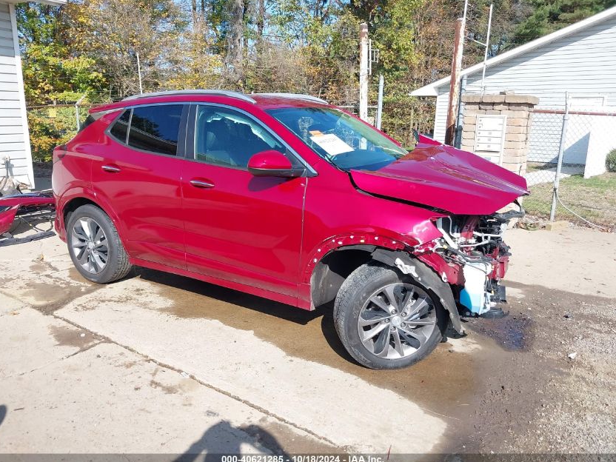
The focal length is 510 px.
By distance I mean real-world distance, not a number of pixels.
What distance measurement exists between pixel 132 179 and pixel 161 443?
8.22 ft

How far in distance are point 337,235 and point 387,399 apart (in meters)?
1.13

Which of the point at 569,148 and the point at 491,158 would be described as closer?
the point at 491,158

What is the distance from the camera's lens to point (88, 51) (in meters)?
18.5

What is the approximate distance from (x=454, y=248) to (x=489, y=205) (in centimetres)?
36

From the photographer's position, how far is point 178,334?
4.23 meters

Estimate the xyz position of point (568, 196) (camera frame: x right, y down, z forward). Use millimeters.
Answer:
(5586, -737, 11046)

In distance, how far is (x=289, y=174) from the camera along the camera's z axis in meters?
3.68

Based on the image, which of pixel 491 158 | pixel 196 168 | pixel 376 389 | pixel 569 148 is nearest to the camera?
pixel 376 389

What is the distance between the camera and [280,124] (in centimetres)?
396

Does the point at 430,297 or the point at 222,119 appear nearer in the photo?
the point at 430,297

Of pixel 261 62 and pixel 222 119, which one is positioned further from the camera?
pixel 261 62

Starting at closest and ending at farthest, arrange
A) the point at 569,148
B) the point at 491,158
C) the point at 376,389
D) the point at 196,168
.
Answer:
the point at 376,389
the point at 196,168
the point at 491,158
the point at 569,148

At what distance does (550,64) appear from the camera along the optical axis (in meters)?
19.3

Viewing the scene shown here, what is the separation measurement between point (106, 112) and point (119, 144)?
477 millimetres

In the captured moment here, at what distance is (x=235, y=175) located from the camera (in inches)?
158

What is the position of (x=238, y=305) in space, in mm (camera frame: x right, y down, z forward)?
(-655, 704, 4867)

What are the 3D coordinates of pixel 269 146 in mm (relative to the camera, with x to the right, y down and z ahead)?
(-292, -649, 3940)

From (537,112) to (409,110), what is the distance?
15143 millimetres

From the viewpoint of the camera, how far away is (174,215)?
173 inches

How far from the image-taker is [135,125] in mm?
4785

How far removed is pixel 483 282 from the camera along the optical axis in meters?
3.45

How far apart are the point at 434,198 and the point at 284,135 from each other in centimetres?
124
